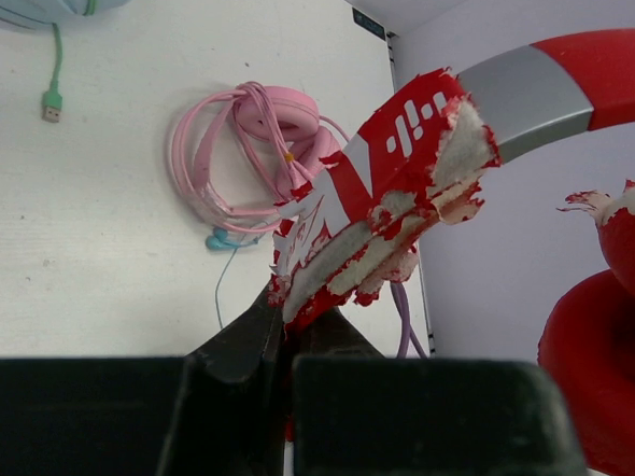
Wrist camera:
Range to the spot at [602, 217]? Roughly is fine.
13 cm

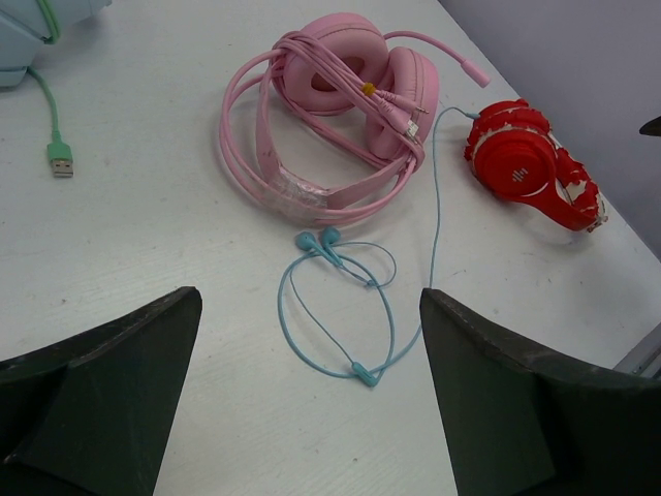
Range to the spot at [223, 258]? Roughly is fine.
31 cm

